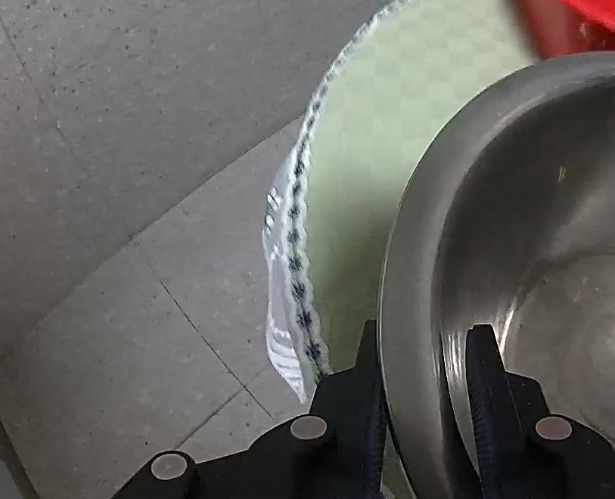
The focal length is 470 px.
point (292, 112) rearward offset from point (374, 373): 1225 millimetres
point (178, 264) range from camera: 1252 millimetres
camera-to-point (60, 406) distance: 1091 millimetres
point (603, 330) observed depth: 156 millimetres
